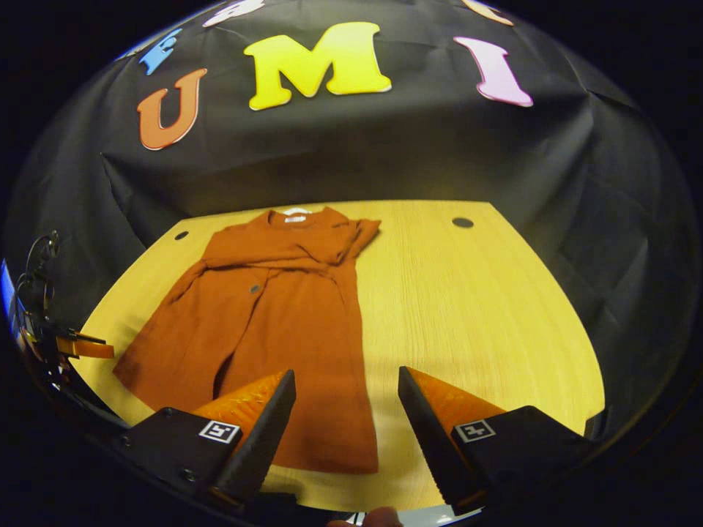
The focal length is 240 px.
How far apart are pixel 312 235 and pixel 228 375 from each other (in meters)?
0.328

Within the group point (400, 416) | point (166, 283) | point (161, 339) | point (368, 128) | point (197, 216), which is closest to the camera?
point (400, 416)

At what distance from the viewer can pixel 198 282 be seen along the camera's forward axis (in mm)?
377

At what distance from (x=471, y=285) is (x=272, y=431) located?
35.6 cm

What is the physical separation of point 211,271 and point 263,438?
42.0cm

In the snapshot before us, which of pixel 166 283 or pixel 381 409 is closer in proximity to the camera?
pixel 381 409

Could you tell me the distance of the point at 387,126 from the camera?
470 millimetres

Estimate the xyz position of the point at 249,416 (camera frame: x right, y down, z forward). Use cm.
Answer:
(-4.8, 8.0, 7.9)

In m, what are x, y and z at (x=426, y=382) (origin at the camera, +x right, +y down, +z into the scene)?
(0.044, 0.079, 0.116)

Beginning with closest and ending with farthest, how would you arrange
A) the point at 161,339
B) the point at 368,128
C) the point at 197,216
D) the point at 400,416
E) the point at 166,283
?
the point at 400,416 < the point at 161,339 < the point at 166,283 < the point at 368,128 < the point at 197,216

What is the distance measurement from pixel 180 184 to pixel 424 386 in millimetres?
854

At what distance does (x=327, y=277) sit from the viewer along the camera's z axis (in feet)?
1.226

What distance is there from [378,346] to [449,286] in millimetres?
163

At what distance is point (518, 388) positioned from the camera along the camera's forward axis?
0.609 feet

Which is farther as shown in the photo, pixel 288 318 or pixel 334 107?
pixel 334 107

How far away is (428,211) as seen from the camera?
0.582 metres

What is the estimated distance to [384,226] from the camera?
52.2 centimetres

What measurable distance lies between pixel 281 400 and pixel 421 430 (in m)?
0.076

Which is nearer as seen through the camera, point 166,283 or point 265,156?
point 166,283

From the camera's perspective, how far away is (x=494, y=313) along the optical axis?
0.945ft

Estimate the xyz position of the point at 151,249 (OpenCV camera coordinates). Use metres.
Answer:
(-0.651, -0.057, 0.552)

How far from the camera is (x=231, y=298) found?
1.106ft

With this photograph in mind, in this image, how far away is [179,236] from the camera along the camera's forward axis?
602 millimetres
